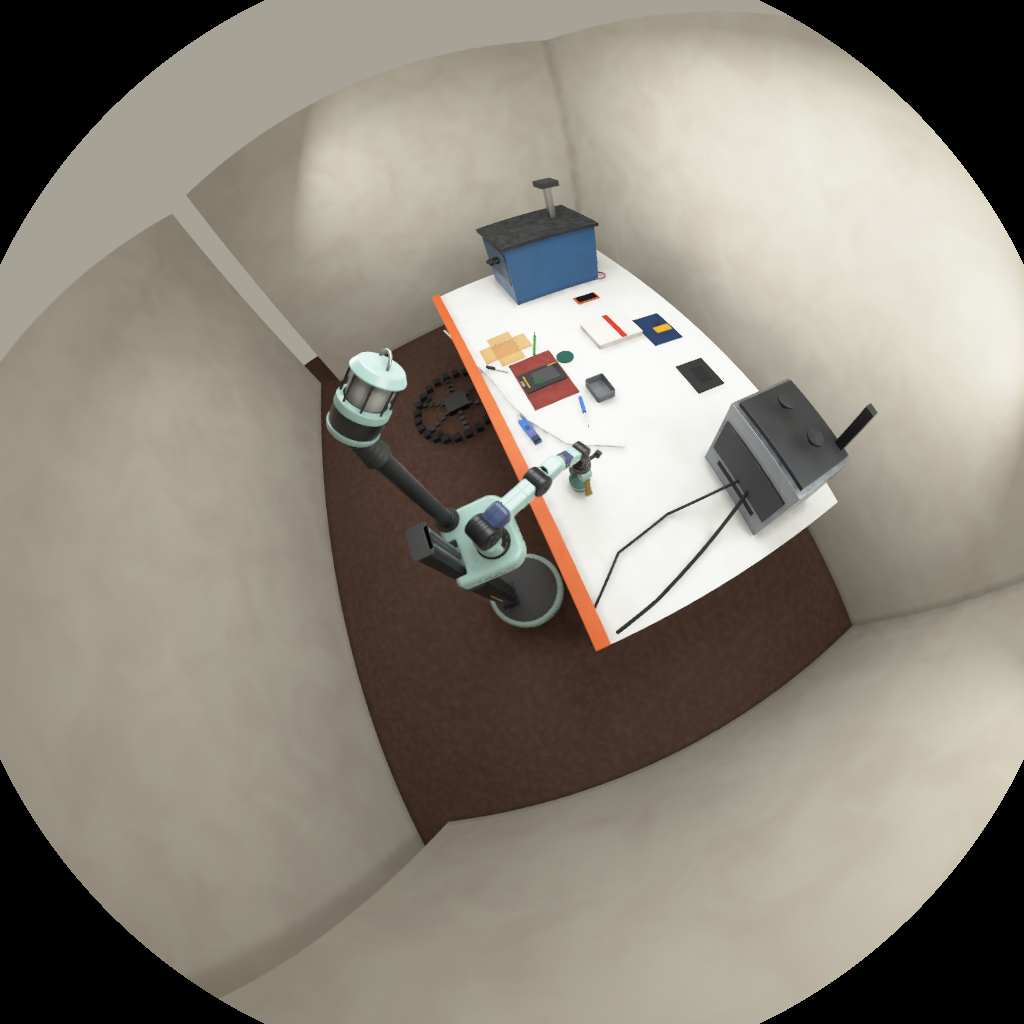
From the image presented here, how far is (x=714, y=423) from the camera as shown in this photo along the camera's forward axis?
1358 mm

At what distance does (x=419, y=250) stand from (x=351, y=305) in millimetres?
832

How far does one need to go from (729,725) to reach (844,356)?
209.7cm

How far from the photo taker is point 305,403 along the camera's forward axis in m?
2.918

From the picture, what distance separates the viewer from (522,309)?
1905mm

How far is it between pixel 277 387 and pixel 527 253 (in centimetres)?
241.1

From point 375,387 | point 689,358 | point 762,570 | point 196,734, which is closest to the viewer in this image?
point 375,387

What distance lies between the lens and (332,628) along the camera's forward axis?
2089mm

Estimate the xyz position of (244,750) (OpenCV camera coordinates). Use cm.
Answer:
(-120.8, 107.7, 93.9)

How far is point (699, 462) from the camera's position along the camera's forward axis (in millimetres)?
1311

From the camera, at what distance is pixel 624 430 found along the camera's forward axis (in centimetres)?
144.2

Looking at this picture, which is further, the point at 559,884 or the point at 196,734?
the point at 196,734

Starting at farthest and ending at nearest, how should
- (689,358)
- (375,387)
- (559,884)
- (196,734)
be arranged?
(689,358) > (196,734) > (559,884) > (375,387)

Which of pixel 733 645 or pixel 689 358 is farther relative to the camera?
pixel 733 645

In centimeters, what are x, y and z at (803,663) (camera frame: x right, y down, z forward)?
(186.4, 96.9, 147.7)

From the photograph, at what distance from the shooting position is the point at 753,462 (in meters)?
0.972

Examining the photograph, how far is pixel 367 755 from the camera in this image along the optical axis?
1.694m

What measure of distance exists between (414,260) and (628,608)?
326.2 cm

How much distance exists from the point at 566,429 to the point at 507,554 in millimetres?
718

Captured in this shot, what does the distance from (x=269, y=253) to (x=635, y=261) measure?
10.306 ft

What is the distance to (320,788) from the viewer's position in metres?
1.195

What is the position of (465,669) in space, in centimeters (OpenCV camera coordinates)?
(-29.1, 98.4, 197.7)
